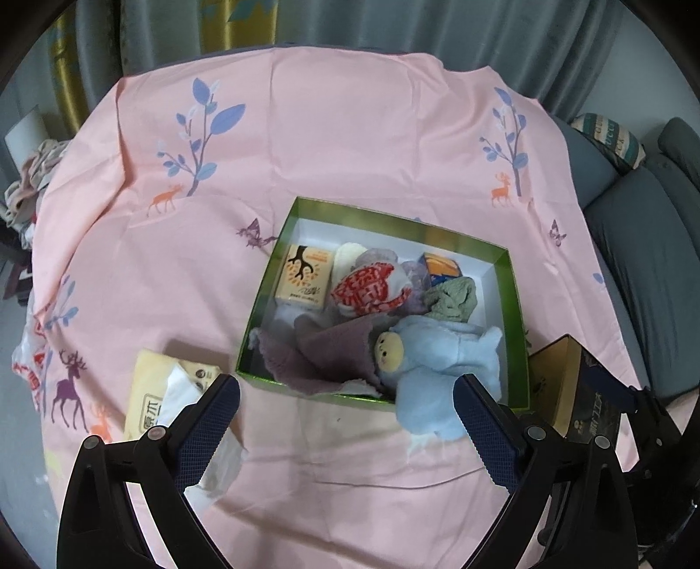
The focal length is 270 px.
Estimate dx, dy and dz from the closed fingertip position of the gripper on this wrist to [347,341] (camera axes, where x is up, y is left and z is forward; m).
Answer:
(0.004, -0.001, 0.063)

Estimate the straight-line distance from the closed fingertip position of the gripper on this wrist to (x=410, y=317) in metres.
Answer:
0.093

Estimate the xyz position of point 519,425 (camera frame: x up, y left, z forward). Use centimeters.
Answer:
(-4.0, -5.4, 6.6)

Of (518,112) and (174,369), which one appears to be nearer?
(174,369)

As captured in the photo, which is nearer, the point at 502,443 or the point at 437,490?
the point at 502,443

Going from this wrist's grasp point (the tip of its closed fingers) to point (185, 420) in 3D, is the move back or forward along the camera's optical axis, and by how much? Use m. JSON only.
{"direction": "back", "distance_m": 0.062}

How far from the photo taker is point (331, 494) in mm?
205

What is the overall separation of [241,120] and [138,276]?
27.2 centimetres

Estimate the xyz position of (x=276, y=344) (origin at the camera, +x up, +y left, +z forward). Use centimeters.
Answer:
(-3.5, 5.5, 20.6)

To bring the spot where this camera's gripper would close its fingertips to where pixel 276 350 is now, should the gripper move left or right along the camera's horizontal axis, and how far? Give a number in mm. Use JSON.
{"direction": "left", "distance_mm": 55}

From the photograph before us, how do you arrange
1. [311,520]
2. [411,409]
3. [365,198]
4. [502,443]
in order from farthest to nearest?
[365,198] > [311,520] > [411,409] > [502,443]

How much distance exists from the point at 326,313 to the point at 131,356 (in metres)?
0.233

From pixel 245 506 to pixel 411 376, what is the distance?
0.200 meters

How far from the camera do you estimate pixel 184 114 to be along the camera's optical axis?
0.290 m

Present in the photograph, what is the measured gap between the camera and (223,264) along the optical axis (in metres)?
0.296

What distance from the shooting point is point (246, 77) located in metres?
0.286

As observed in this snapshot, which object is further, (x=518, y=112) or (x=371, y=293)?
(x=518, y=112)

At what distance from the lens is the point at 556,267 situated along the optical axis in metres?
0.392

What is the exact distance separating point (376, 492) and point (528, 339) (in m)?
0.277

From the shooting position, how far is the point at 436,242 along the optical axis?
0.303 meters

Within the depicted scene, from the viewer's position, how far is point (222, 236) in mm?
310

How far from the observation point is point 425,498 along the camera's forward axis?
209 mm

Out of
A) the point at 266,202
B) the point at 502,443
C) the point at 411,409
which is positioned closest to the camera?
the point at 502,443

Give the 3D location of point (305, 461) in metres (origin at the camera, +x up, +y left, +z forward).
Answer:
(-0.151, 0.039, 0.218)

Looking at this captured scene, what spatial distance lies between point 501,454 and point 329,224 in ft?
0.931

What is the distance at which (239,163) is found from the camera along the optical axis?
0.370 metres

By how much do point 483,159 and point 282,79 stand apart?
38.1cm
